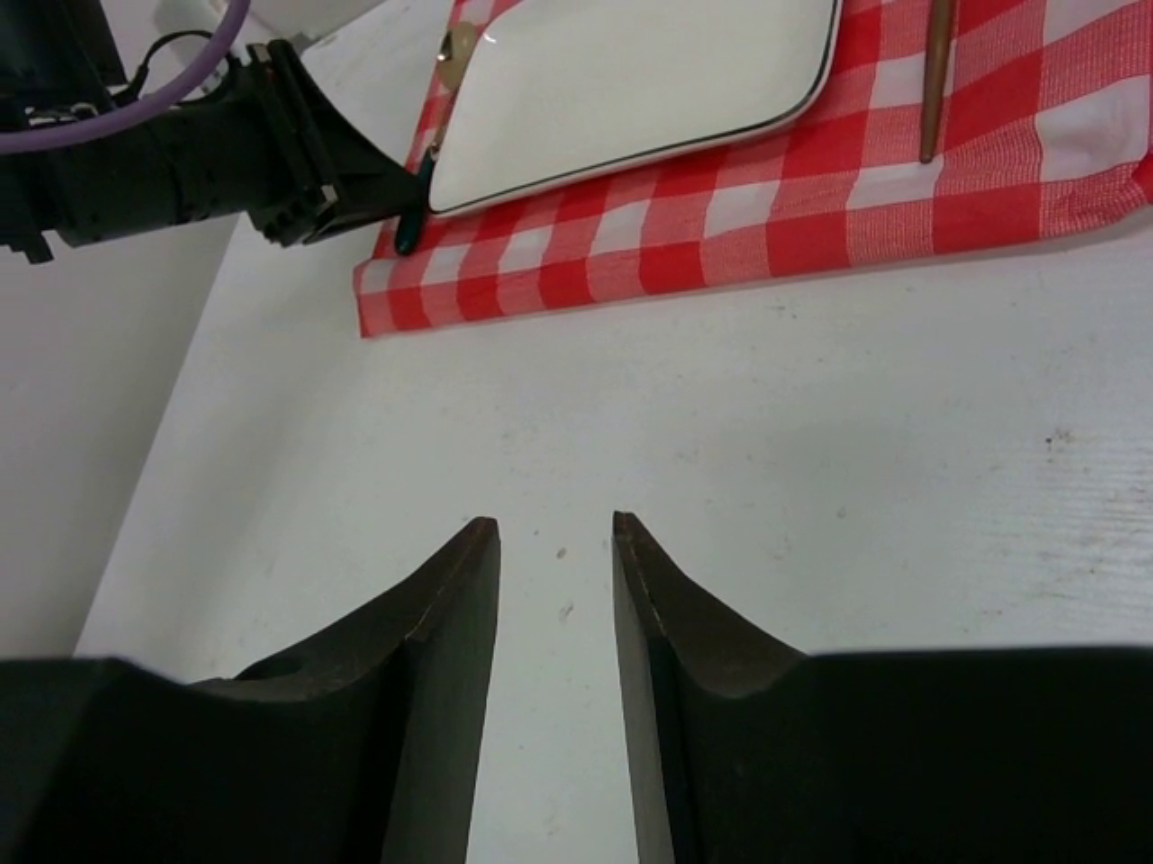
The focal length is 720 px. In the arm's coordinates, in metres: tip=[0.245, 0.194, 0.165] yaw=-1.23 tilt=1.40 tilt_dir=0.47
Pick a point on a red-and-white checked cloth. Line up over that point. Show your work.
Red-and-white checked cloth: at (1047, 134)
Going straight down, the gripper lands at: (812, 639)
Gap right in the picture: about 0.117 m
Gap up in the picture: about 0.144 m
Picture right, in the arm's axes = (cos(yaw), sin(yaw)) = (cos(-1.23), sin(-1.23)) = (0.334, -0.942)
Picture up, in the arm's axes = (-sin(yaw), cos(yaw)) = (0.942, 0.334)
Move = gap right * picture right + gap up * picture up = 0.117 * (0.334, -0.942) + 0.144 * (0.942, 0.334) = (0.175, -0.062) m
Target = tip + move = (0.245, 0.194) + (0.175, -0.062) = (0.420, 0.132) m
Length of the move = sqrt(0.175^2 + (-0.062)^2) = 0.186 m
Lined up to begin with (within 0.02 m)? 0.186 >= 0.02, so no
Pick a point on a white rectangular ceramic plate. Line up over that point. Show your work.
White rectangular ceramic plate: at (582, 89)
Going straight down, the gripper lands at: (812, 639)
Gap right in the picture: about -0.069 m
Gap up in the picture: about 0.313 m
Picture right, in the arm's axes = (cos(yaw), sin(yaw)) = (cos(-1.23), sin(-1.23)) = (0.334, -0.942)
Picture up, in the arm's axes = (-sin(yaw), cos(yaw)) = (0.942, 0.334)
Move = gap right * picture right + gap up * picture up = -0.069 * (0.334, -0.942) + 0.313 * (0.942, 0.334) = (0.272, 0.170) m
Target = tip + move = (0.245, 0.194) + (0.272, 0.170) = (0.517, 0.364) m
Length of the move = sqrt(0.272^2 + 0.170^2) = 0.321 m
Lined up to begin with (within 0.02 m)? 0.321 >= 0.02, so no
